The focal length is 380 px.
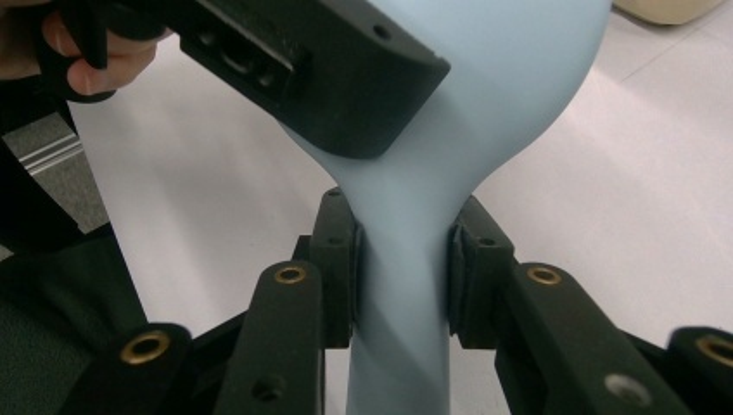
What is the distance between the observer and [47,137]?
1.04 m

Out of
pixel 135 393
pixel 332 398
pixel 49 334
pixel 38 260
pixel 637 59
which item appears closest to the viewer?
pixel 135 393

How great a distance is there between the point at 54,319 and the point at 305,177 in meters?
0.21

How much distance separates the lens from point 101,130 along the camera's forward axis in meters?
0.22

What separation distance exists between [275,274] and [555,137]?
179mm

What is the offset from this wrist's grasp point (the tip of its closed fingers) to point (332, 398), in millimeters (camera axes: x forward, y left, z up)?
(32, 22, -67)

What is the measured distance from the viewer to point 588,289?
0.521ft

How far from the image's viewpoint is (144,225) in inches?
7.43

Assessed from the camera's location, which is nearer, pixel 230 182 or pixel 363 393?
pixel 363 393

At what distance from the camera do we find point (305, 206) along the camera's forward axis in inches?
7.38

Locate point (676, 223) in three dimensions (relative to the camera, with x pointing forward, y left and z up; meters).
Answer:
(0.170, -0.142, -0.008)

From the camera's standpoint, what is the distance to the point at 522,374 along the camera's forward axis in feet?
0.21

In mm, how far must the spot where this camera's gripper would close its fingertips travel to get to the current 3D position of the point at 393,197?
34

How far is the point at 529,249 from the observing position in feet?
0.56

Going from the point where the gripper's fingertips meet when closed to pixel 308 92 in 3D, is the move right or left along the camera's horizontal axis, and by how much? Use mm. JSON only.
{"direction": "left", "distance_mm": 17}

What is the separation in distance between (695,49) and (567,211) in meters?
0.14

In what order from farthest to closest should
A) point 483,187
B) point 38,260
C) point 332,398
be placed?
point 38,260
point 483,187
point 332,398

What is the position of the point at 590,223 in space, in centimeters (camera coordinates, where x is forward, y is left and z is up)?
(17.3, -10.4, -0.8)

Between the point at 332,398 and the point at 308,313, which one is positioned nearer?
the point at 308,313

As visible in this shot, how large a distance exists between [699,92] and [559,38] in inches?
8.00

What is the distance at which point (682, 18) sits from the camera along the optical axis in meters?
0.22

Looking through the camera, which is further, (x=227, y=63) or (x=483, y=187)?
(x=483, y=187)

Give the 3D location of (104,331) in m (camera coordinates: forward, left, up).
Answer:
(0.258, 0.181, -0.086)

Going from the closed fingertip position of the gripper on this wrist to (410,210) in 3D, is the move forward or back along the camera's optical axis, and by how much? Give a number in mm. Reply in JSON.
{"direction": "back", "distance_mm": 32}

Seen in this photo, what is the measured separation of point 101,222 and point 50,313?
0.76 meters

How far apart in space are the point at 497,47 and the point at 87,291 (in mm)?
326

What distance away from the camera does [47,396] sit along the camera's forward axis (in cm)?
22.2
